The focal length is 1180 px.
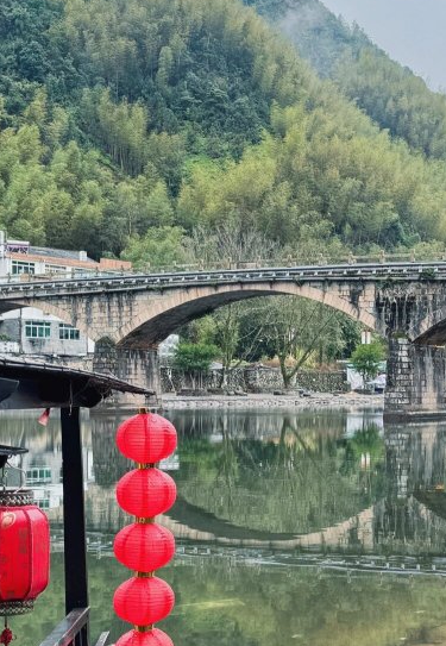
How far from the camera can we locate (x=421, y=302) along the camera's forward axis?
46961mm

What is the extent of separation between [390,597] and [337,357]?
175ft

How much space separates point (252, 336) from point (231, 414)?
33.3 ft

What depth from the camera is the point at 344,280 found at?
48168 mm

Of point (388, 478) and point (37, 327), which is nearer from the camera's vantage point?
point (388, 478)

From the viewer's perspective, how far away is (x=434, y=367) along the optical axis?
161 ft

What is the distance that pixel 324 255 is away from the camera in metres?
62.9

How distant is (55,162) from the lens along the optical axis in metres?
80.7

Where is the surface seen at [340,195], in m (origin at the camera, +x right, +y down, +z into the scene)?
(7.26, -7.74, 74.27)

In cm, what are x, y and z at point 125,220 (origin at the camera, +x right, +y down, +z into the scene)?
(-611, -634, 7615)

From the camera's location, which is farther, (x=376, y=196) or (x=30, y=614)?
(x=376, y=196)

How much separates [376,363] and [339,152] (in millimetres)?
18898

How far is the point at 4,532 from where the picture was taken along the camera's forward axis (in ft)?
14.9

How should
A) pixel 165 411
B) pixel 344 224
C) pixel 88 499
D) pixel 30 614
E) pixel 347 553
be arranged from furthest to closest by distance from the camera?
pixel 344 224 → pixel 165 411 → pixel 88 499 → pixel 347 553 → pixel 30 614

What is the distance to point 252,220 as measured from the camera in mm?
69312

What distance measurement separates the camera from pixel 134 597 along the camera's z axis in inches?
281

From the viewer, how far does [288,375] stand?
60.7m

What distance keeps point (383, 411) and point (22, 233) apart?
99.7ft

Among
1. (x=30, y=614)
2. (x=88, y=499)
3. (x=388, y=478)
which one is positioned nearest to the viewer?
(x=30, y=614)

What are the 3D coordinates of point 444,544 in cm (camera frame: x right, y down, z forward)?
(344, 342, 1805)

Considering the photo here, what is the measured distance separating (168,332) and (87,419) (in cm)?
822

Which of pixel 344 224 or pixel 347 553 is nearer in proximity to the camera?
pixel 347 553

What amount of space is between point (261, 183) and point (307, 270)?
2405cm
